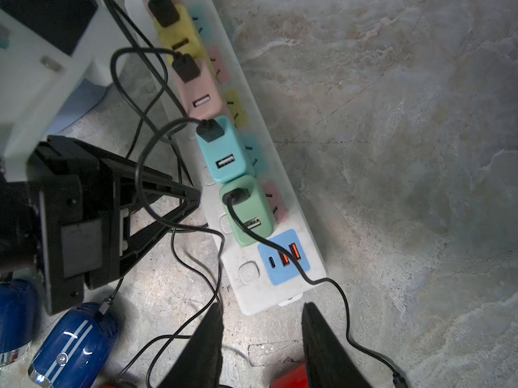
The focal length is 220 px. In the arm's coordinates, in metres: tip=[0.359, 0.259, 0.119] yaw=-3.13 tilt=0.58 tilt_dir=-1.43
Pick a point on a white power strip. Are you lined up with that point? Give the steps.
White power strip: pixel (257, 294)
Spot straight below the gripper: (267, 269)
Offset right in the picture ≈ -0.007 m
Offset up in the picture ≈ -0.019 m
Picture right, in the arm's axes = (cos(yaw), sin(yaw)) = (cos(-3.13), sin(-3.13)) = (-1.000, -0.012)
Picture up, in the arm's axes = (-sin(yaw), cos(yaw)) = (0.012, -1.000)
Move = offset right · picture right + offset up · picture up = -0.007 · (-1.000, -0.012) + (-0.019) · (0.012, -1.000) = (0.007, 0.019) m
Goal = tip + move = (0.359, 0.259) + (0.007, 0.019) = (0.366, 0.278) m
Distance to move = √(0.007² + 0.019²) = 0.02025 m
Lined up (within 0.02 m)? 0.02025 ≥ 0.02, so no
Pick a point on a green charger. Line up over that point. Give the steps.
Green charger: pixel (251, 206)
Spot straight below the gripper: (267, 269)
Offset right in the picture ≈ -0.008 m
Offset up in the picture ≈ 0.046 m
Picture right, in the arm's axes = (cos(yaw), sin(yaw)) = (cos(-3.13), sin(-3.13)) = (-1.000, -0.012)
Picture up, in the arm's axes = (-sin(yaw), cos(yaw)) = (0.012, -1.000)
Move = offset right · picture right + offset up · picture up = -0.008 · (-1.000, -0.012) + 0.046 · (0.012, -1.000) = (0.009, -0.046) m
Goal = tip + move = (0.359, 0.259) + (0.009, -0.046) = (0.368, 0.213) m
Distance to move = √(0.009² + (-0.046)²) = 0.047 m
Lined up before the move (within 0.02 m)? 0.047 ≥ 0.02, so no
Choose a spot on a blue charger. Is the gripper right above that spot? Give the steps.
Blue charger: pixel (225, 155)
Spot straight below the gripper: (267, 269)
Offset right in the picture ≈ -0.026 m
Offset up in the picture ≈ 0.077 m
Picture right, in the arm's axes = (cos(yaw), sin(yaw)) = (cos(-3.13), sin(-3.13)) = (-1.000, -0.012)
Picture up, in the arm's axes = (-sin(yaw), cos(yaw)) = (0.012, -1.000)
Move = offset right · picture right + offset up · picture up = -0.026 · (-1.000, -0.012) + 0.077 · (0.012, -1.000) = (0.027, -0.077) m
Goal = tip + move = (0.359, 0.259) + (0.027, -0.077) = (0.386, 0.182) m
Distance to move = √(0.027² + (-0.077)²) = 0.082 m
Lined up (within 0.02 m)? 0.082 ≥ 0.02, so no
